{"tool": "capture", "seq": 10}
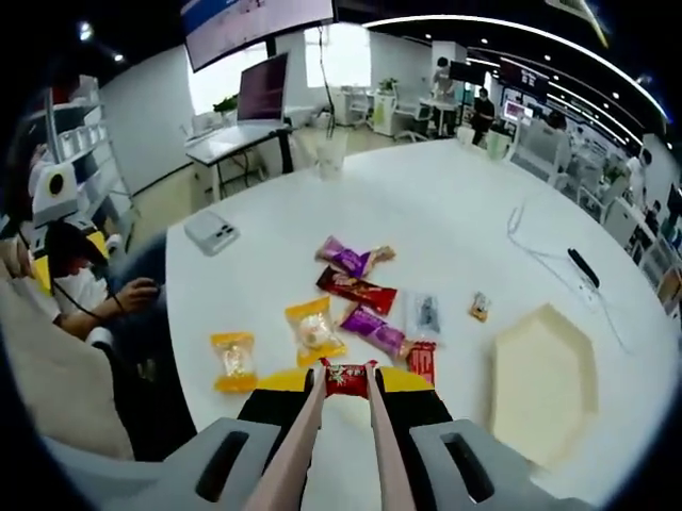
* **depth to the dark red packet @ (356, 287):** 26.9 cm
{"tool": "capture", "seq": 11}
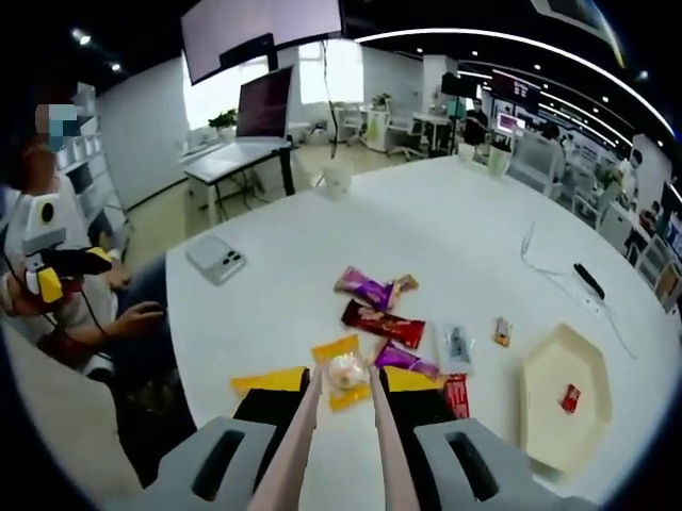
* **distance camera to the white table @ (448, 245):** 37.3 cm
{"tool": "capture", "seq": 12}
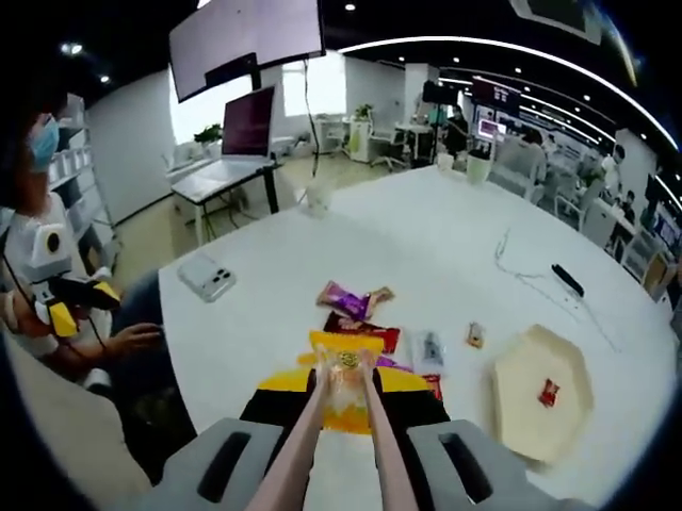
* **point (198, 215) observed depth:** 158.8 cm
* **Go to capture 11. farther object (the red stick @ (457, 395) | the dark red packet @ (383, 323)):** The dark red packet
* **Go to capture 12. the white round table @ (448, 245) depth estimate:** 44.0 cm
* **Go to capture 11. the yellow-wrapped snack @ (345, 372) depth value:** 20.1 cm
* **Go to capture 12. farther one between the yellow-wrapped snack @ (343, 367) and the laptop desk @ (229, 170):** The laptop desk
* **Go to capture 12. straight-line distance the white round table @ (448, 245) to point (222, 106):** 438.5 cm
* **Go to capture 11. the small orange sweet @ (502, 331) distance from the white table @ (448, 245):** 18.8 cm
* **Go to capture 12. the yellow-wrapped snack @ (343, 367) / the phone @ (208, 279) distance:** 33.7 cm
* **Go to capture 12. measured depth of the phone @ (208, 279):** 35.4 cm
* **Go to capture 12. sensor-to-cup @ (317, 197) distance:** 50.8 cm
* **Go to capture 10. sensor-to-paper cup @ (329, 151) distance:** 46.7 cm
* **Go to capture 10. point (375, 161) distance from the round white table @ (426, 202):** 24.0 cm
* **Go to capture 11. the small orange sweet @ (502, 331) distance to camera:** 23.1 cm
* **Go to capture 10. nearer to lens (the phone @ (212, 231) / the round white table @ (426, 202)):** The phone
